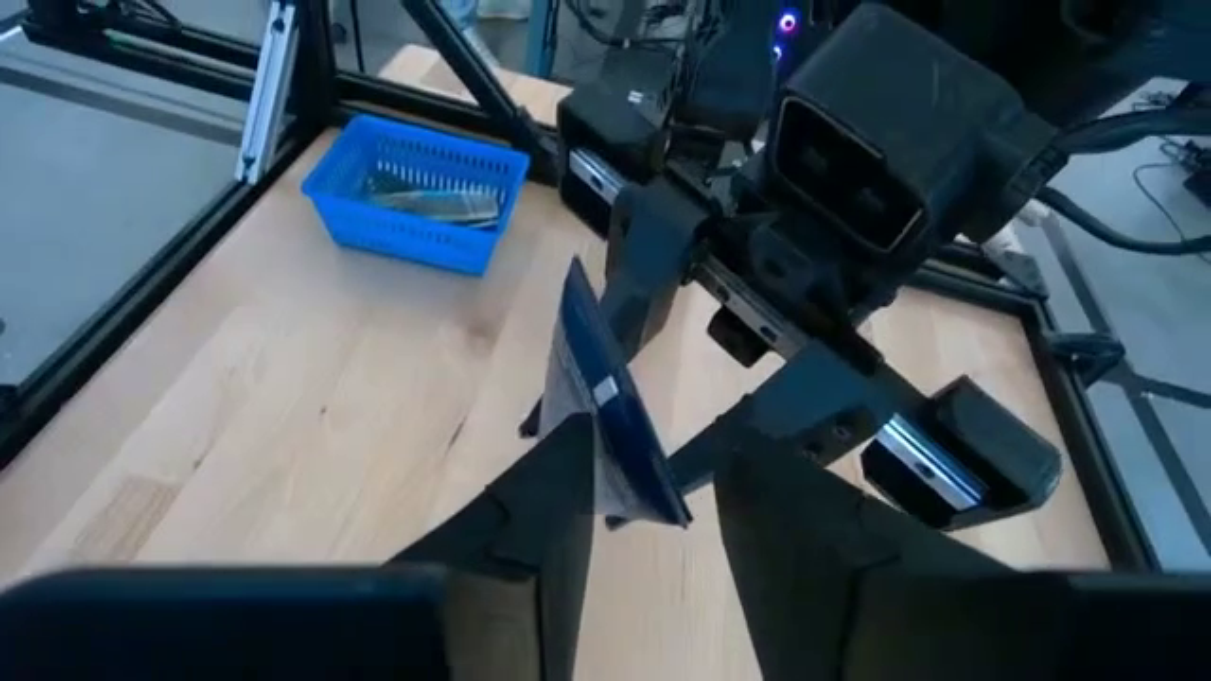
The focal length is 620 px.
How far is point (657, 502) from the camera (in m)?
0.116
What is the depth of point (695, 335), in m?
0.511
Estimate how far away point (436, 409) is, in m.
0.421
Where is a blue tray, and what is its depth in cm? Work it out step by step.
Pixel: (351, 209)
Edges: (313, 168), (508, 217)
Size in the image = √((508 − 313)² + (217 − 168)²) = 201 px
Physical size ≈ 15.8 cm
Distance from the camera = focal length × physical size / size in the image = 620 × 15.8 / 201 = 48.7 cm
